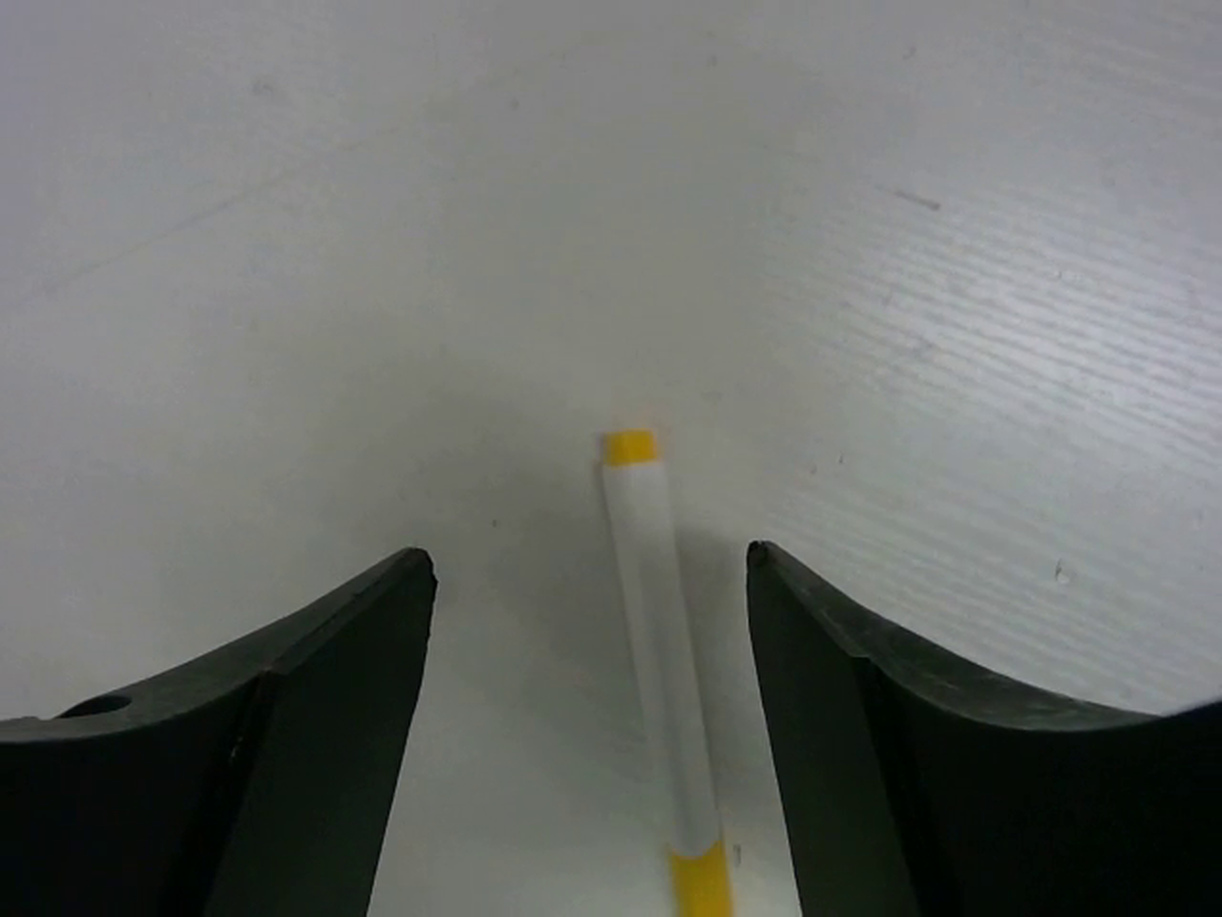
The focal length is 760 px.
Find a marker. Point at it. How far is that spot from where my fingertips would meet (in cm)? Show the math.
Where the fingertips would meet: pixel (588, 562), depth ≈ 14.9 cm
Marker: pixel (634, 476), depth ≈ 16.4 cm
Forward = object depth - fingertip depth = 16.4 - 14.9 = 1.5 cm
Right of the fingertips ≈ 1.0 cm
Down from the fingertips ≈ -1.7 cm
Distance = √(forward² + right² + down²) = √(1.5² + 1.0² + (-1.7)²) = 2.5 cm
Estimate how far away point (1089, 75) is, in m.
0.146
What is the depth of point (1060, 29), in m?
0.146
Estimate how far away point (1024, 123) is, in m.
0.148
